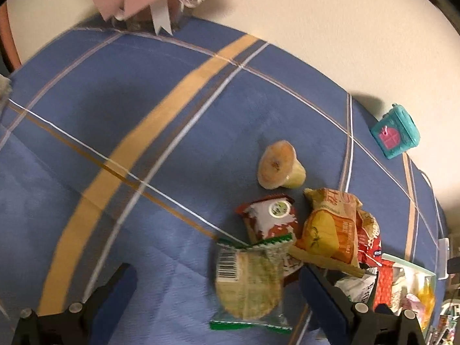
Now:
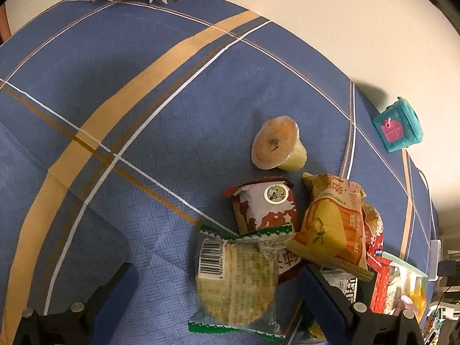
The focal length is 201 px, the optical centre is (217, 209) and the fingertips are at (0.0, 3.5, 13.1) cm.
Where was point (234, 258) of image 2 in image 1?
[246, 263]
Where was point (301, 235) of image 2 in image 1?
[300, 242]
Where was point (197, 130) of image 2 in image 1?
[210, 157]
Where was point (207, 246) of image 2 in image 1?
[224, 255]
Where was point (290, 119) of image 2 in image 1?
[288, 143]
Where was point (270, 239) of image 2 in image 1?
[275, 247]
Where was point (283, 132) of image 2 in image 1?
[283, 155]
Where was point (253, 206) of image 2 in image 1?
[260, 220]
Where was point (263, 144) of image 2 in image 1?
[267, 167]
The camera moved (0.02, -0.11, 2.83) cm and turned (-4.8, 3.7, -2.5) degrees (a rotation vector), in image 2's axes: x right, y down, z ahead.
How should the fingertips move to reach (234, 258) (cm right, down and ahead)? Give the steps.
In image 1: (246, 263)
Lens distortion: small
With the camera's turn undone = (246, 263) rotated by (4.8, -3.7, 2.5) degrees = (230, 246)
Parallax in y = 246 − 258 = -12 px
Pixels from centre = 246 − 209 = 37 px
Depth = (focal length × move down − pixels from centre × move ahead) / parallax = (201 × (-0.11) − 37 × 2.83) / (-12) = (-22.11 − 104.71) / (-12) = -126.82 / (-12) = 10.6 cm
Right of the camera = (x − centre x) × depth / focal length = (234 − 217) × 10.6 / 201 = 0.9 cm
Down from the camera = (y − centre y) × depth / focal length = (258 − 209) × 10.6 / 201 = 2.6 cm
Offset = (right, down, depth) − fingertips = (0.9, 2.6, 10.6) − (0.0, 3.5, 13.1) = (0.9, -0.9, -2.5) cm
Between the fingers? maybe
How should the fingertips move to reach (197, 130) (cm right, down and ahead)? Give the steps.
In image 1: (210, 157)
Lens distortion: small
With the camera's turn undone = (210, 157) rotated by (4.8, -3.7, 2.5) degrees = (199, 138)
Parallax in y = 138 − 130 = 8 px, too small to triangulate
Depth by eye ≈ 15.4 cm
Right of the camera ≈ -1.6 cm
Down from the camera ≈ -6.4 cm
Offset = (right, down, depth) − fingertips = (-1.6, -6.4, 15.4) − (0.0, 3.5, 13.1) = (-1.6, -9.9, 2.3) cm
Between the fingers? no
